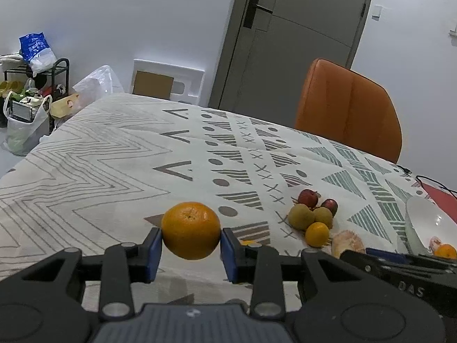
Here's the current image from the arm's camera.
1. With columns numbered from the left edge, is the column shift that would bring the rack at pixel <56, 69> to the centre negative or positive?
Positive
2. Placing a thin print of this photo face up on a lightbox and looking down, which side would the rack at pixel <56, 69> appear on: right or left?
Left
